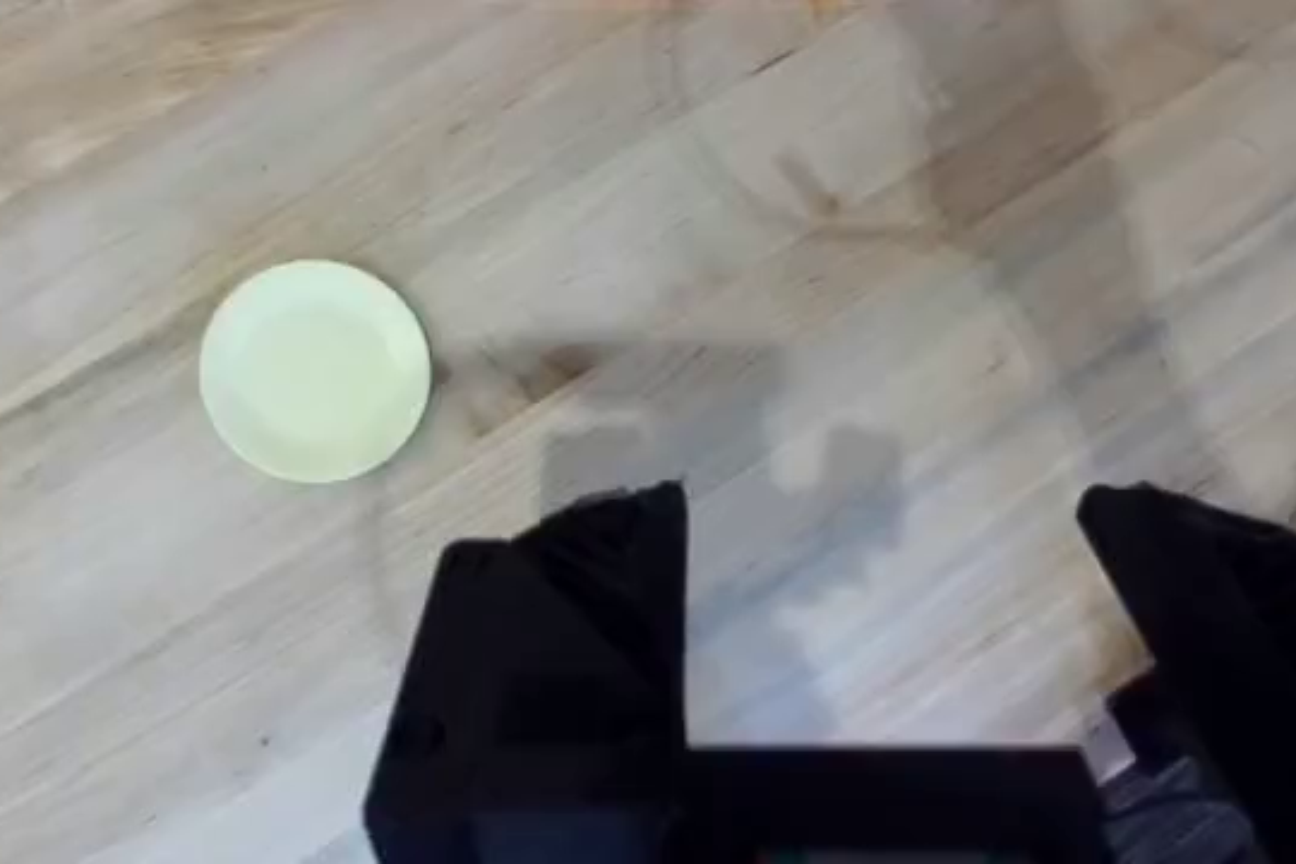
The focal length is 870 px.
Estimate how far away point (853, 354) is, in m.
0.49
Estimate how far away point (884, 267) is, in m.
0.49
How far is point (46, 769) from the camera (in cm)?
44.7
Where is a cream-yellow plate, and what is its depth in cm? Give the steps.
Pixel: (318, 373)
Edge pixels: (200, 372), (430, 372)
Span in pixels = 430 - 200 = 230 px
Actual span: about 11.7 cm
Depth = focal length * actual span / span in pixels = 870 * 11.7 / 230 = 44.3 cm
